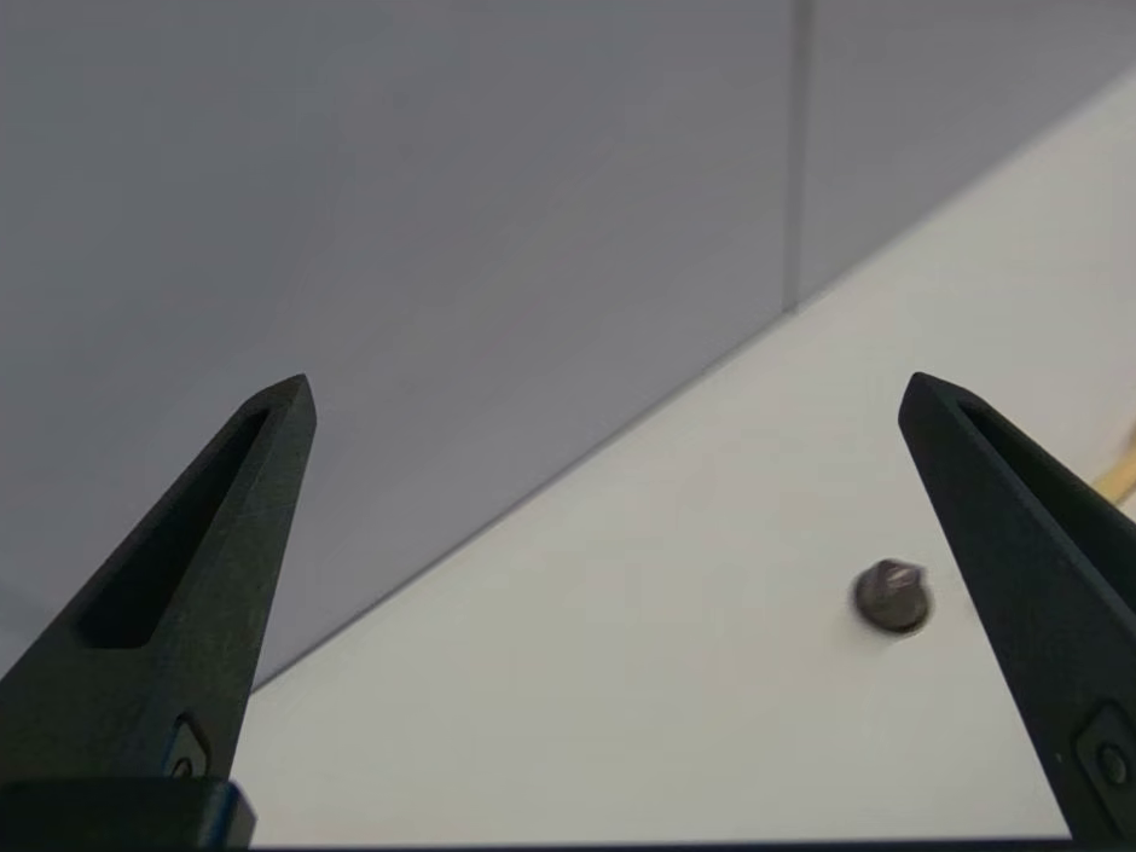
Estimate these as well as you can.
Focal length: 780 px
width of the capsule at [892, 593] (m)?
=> Close to 0.034 m.
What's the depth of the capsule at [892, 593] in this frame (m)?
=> Close to 0.355 m.
